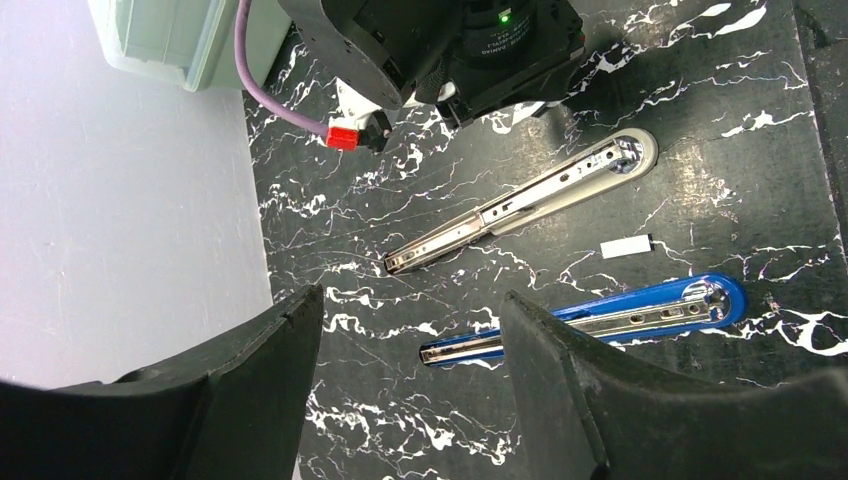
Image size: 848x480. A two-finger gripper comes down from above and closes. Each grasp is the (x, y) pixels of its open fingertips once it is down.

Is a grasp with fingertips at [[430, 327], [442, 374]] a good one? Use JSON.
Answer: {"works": true}

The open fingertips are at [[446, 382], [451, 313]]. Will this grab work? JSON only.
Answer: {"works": true}

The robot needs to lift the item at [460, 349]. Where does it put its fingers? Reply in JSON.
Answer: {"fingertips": [[458, 324], [471, 369]]}

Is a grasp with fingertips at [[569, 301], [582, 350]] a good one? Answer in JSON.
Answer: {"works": false, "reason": "slips"}

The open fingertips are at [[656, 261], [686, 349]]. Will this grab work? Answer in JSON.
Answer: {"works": true}

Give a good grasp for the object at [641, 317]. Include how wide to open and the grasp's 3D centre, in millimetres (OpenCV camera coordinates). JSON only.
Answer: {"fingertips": [[637, 280], [660, 346]], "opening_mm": 50, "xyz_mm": [171, 51, 316]}

